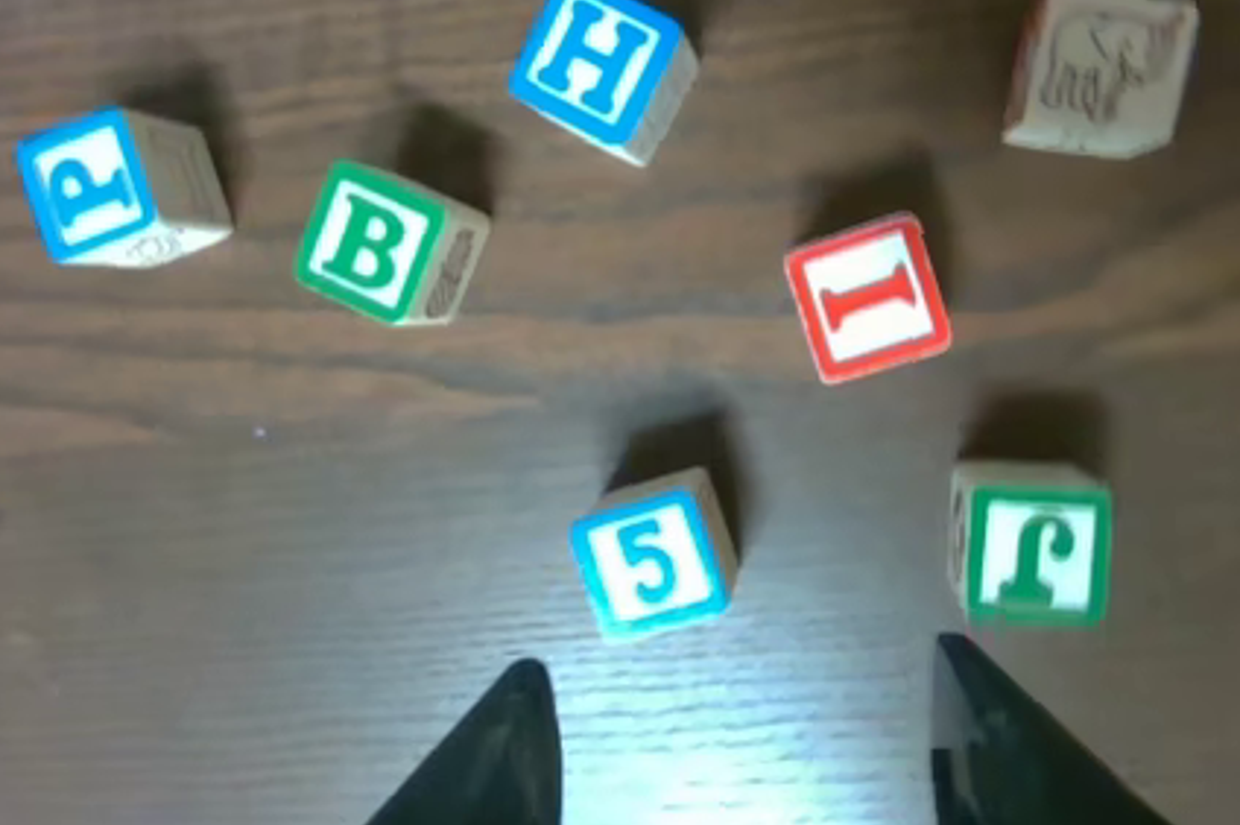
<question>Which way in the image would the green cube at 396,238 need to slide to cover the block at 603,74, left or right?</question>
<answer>right</answer>
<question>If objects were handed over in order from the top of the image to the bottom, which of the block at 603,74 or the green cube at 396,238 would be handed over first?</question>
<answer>the block</answer>
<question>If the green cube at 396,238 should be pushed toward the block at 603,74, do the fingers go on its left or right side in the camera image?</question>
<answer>left</answer>
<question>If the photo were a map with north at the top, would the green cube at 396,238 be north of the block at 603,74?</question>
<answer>no</answer>
